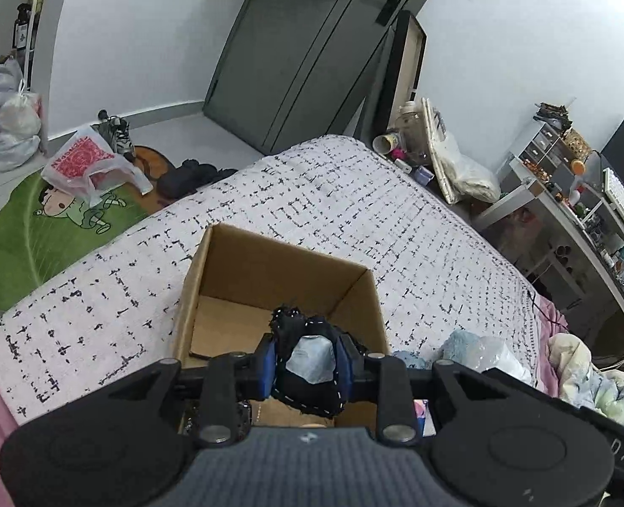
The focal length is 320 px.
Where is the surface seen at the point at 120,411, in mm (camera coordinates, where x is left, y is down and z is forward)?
(46, 37, 58)

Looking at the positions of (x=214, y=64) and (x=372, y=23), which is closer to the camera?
(x=372, y=23)

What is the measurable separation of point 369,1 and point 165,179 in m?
1.080

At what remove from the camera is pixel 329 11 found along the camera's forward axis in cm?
105.2

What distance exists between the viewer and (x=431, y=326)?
0.420 m

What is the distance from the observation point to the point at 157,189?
0.989 m

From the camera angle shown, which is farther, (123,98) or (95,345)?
(123,98)

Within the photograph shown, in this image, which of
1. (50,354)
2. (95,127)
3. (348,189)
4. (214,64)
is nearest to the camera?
(50,354)

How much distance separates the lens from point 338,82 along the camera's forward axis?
120.7 centimetres

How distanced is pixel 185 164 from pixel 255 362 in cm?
112.4

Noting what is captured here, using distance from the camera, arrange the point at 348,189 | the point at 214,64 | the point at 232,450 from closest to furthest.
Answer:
the point at 232,450 → the point at 348,189 → the point at 214,64

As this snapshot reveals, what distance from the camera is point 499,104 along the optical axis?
0.944 m

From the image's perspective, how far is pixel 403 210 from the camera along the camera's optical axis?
63.9cm

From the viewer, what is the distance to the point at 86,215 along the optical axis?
780 mm

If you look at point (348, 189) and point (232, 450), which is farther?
point (348, 189)

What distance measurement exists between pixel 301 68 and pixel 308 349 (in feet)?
4.645

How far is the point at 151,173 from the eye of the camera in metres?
1.048

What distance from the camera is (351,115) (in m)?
1.256

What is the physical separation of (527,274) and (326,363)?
3.998 ft

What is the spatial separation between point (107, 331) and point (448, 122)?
1.264 meters

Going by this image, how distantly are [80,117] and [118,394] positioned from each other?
1325mm

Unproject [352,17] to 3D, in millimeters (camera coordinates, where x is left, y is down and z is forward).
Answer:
(-173, -990, 1031)

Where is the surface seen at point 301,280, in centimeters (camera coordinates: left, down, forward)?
(1.0, 2.6, 29.8)
